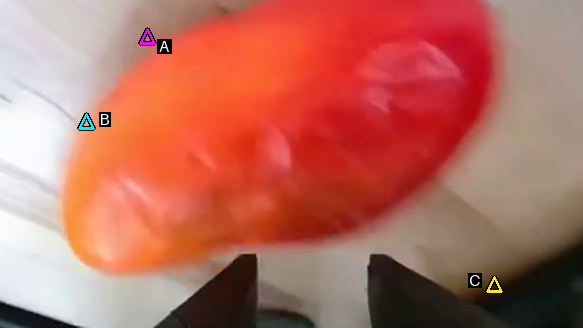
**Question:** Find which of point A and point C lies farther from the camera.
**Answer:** It's point C.

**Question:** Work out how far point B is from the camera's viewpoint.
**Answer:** Approximately 0.144 m.

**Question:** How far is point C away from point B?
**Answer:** approx 0.190 m

